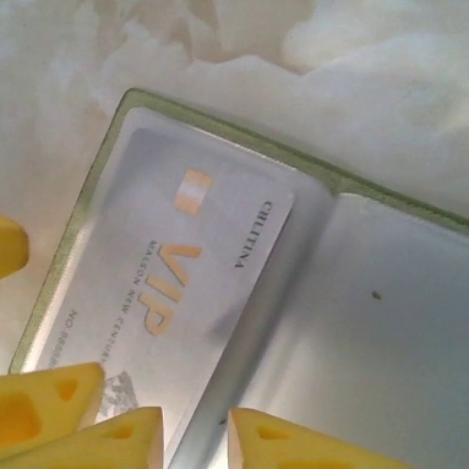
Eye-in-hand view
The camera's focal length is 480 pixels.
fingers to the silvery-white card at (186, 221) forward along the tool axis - 53 mm
